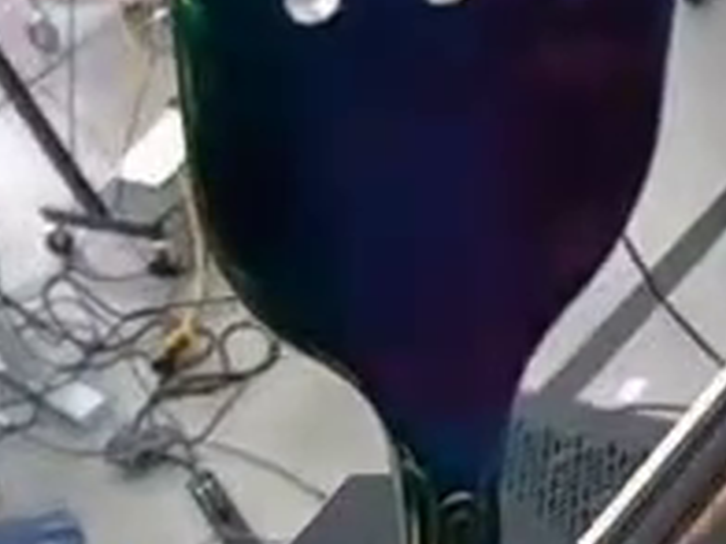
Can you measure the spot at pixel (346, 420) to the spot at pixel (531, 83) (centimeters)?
208.2
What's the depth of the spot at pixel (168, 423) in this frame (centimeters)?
237.6
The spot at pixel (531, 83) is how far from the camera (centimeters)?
8.0
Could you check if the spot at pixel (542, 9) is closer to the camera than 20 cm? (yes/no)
Yes.
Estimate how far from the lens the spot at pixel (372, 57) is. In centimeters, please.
7.4
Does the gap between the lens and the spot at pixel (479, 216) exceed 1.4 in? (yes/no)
Yes.
